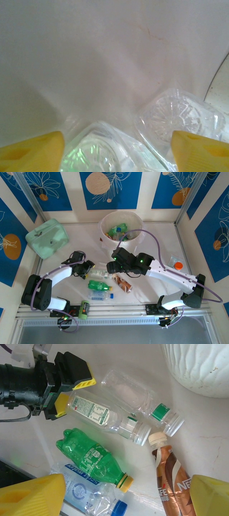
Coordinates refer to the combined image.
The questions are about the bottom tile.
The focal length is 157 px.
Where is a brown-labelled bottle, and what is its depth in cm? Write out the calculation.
Location: (172, 486)
Edges: (157, 481), (187, 475)
Apparent size = √((187 − 157)² + (481 − 475)²) = 31 px
Real size ≈ 5.0 cm
Distance from the camera = focal length × real size / apparent size = 157 × 5.0 / 31 = 25.3 cm
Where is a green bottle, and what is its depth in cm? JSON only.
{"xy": [92, 458], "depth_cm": 27.4}
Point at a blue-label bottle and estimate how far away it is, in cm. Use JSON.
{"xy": [80, 488], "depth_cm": 27.9}
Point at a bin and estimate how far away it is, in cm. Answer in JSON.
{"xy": [206, 358], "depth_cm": 15.9}
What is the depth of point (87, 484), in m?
0.281
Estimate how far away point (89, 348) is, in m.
0.364
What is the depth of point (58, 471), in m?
0.296
